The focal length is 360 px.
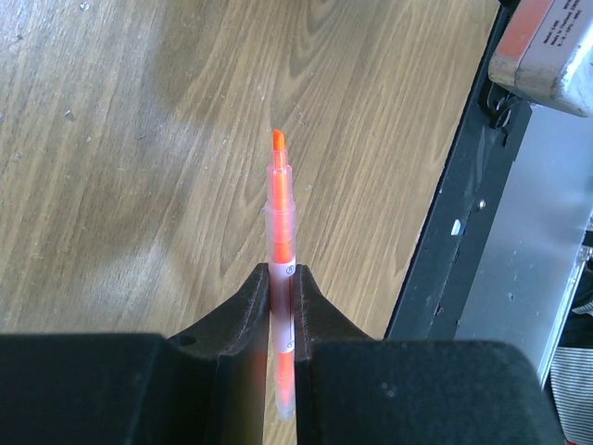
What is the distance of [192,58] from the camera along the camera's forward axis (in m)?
0.181

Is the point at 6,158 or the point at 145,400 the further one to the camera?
the point at 6,158

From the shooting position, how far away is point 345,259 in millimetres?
280

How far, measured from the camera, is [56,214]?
0.158 m

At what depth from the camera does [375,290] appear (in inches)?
12.32

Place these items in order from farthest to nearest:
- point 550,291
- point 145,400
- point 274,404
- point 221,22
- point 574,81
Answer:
point 550,291, point 274,404, point 221,22, point 574,81, point 145,400

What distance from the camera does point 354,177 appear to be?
0.269 m

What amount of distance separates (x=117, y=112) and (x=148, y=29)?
0.041 m

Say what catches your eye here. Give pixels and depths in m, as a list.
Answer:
- uncapped orange highlighter (279, 213): 0.117 m

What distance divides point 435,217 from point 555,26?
0.262 meters

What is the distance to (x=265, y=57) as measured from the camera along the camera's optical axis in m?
0.205

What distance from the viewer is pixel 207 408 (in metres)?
0.057

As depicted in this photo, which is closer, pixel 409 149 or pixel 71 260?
pixel 71 260

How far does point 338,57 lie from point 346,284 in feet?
0.539

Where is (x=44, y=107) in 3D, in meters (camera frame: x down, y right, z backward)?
(-0.049, -0.105, -0.148)

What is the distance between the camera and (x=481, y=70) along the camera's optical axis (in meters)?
0.351

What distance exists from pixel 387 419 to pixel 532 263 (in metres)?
0.615

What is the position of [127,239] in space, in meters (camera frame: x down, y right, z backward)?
(0.006, -0.085, -0.178)
